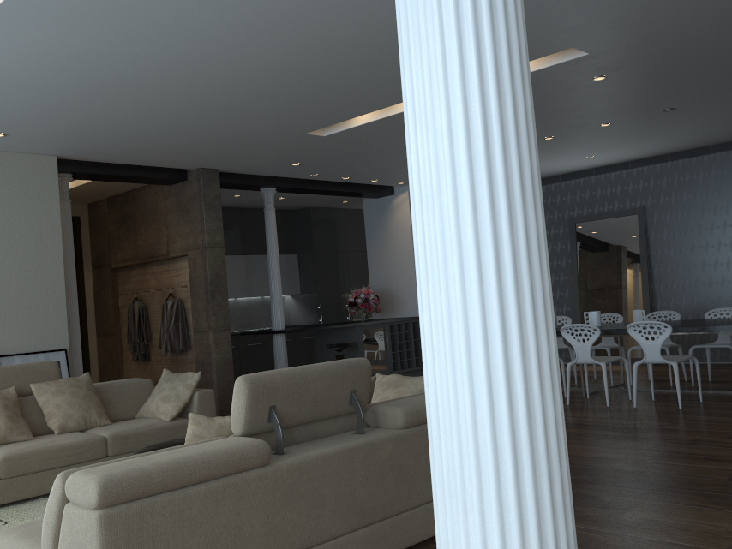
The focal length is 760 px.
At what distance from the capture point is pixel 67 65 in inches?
203

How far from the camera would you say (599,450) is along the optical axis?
18.4ft

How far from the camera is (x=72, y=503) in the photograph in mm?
2662

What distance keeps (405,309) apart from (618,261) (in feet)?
10.8

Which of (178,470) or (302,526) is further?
(302,526)

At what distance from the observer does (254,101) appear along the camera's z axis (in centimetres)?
645

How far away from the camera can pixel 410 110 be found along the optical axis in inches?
38.7

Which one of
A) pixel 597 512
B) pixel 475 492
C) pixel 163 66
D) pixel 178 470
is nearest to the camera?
pixel 475 492

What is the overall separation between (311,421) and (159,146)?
5.08 m

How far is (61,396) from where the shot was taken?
5.88m

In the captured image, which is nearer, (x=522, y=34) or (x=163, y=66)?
(x=522, y=34)

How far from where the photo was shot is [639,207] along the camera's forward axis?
11257mm

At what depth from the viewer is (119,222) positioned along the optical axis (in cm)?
1048

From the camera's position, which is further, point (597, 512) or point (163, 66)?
point (163, 66)

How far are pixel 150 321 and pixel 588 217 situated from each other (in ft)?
22.0

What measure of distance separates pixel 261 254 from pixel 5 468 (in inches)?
324

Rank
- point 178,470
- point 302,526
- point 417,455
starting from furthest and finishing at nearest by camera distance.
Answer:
point 417,455 > point 302,526 > point 178,470

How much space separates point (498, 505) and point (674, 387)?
8.39 metres

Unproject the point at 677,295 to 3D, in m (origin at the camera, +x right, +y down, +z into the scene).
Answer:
(4.42, 0.29, 10.95)

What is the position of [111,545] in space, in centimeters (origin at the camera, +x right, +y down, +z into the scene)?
(-85, 90, 251)

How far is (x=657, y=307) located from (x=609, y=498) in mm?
7423

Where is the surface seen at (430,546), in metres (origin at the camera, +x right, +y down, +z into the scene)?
(0.31, 1.33, 3.72)

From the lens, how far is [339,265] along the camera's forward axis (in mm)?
13889
